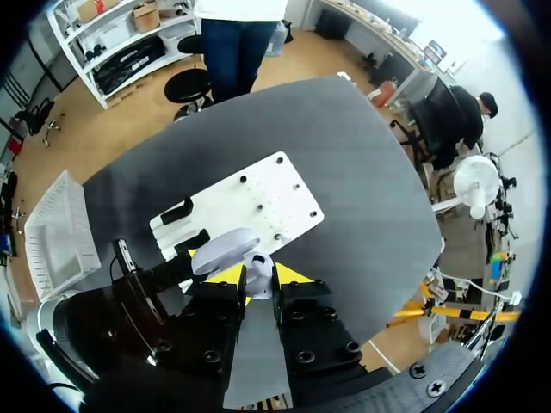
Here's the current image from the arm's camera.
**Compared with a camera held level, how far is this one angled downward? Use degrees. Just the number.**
75

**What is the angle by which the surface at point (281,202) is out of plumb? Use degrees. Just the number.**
90

